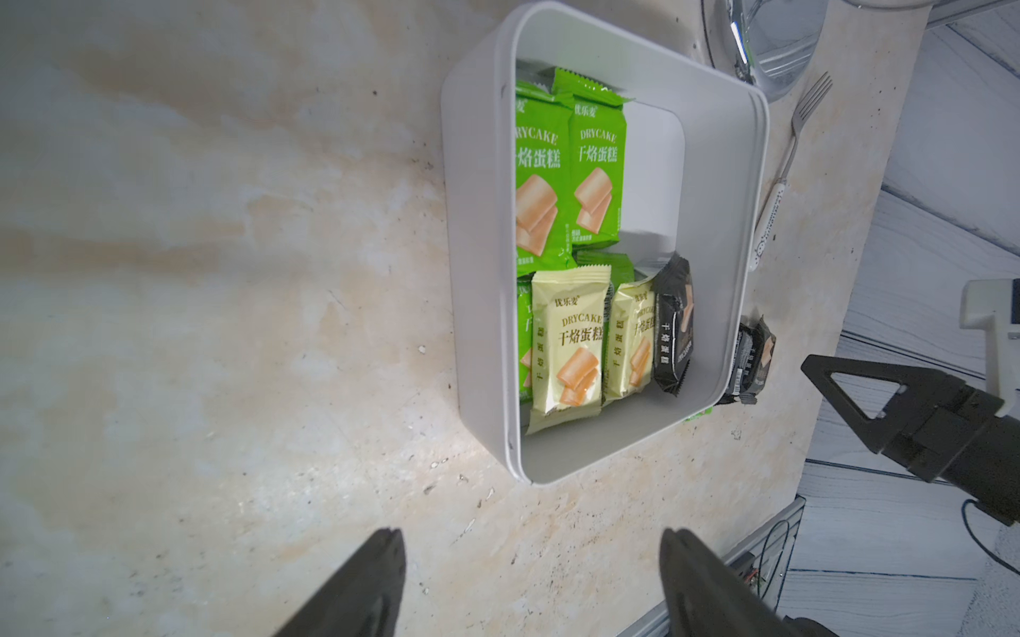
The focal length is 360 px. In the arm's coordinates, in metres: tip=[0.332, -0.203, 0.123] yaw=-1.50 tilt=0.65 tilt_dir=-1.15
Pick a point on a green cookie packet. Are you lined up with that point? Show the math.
Green cookie packet: pixel (547, 204)
Where the gripper would land, going straight down: (395, 393)
Gap right in the image ≈ 0.063 m
Gap up in the image ≈ 0.084 m
Image right, in the arm's axes = (cos(yaw), sin(yaw)) = (cos(-1.50), sin(-1.50)) = (0.071, -0.997)
Image up, in the arm's axes = (-sin(yaw), cos(yaw)) = (0.997, 0.071)
Move = gap right * image right + gap up * image up = 0.063 * (0.071, -0.997) + 0.084 * (0.997, 0.071) = (0.088, -0.057) m
Goal = tip + move = (0.332, -0.203) + (0.088, -0.057) = (0.420, -0.260) m
Distance to move = sqrt(0.088^2 + (-0.057)^2) = 0.105 m
Lined up (within 0.02 m)? 0.105 >= 0.02, so no
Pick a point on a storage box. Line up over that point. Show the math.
Storage box: pixel (696, 113)
Where the gripper would land, going straight down: (395, 393)
Gap right in the image ≈ 0.185 m
Gap up in the image ≈ 0.137 m
Image right, in the arm's axes = (cos(yaw), sin(yaw)) = (cos(-1.50), sin(-1.50)) = (0.071, -0.997)
Image up, in the arm's axes = (-sin(yaw), cos(yaw)) = (0.997, 0.071)
Move = gap right * image right + gap up * image up = 0.185 * (0.071, -0.997) + 0.137 * (0.997, 0.071) = (0.150, -0.175) m
Goal = tip + move = (0.332, -0.203) + (0.150, -0.175) = (0.482, -0.378) m
Distance to move = sqrt(0.150^2 + (-0.175)^2) = 0.230 m
Lined up before moving (within 0.02 m)? 0.230 >= 0.02, so no
